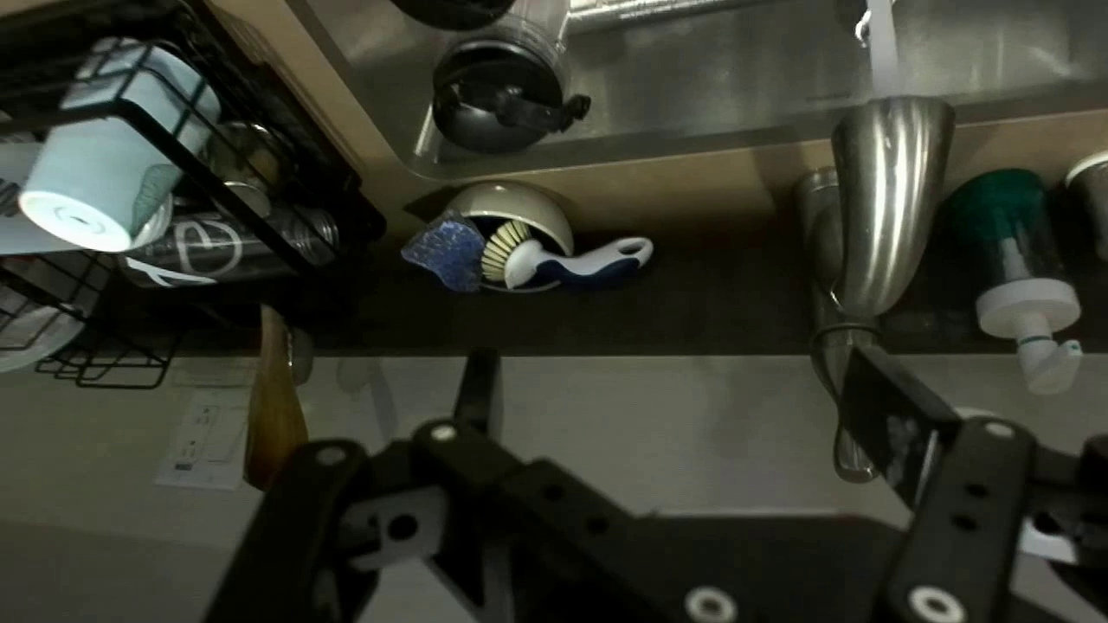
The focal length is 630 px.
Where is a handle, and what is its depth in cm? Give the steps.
Location: (598, 269)
Endpoints: (539, 274), (649, 257)
Size in pixels = sqrt((649 - 539)^2 + (274 - 257)^2) = 111 px
Real size: about 10.2 cm
Distance from the camera = focal length * real size / size in pixels = 630 * 10.2 / 111 = 57.9 cm
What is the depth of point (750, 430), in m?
0.552
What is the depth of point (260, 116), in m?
0.531
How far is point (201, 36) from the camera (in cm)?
46.6
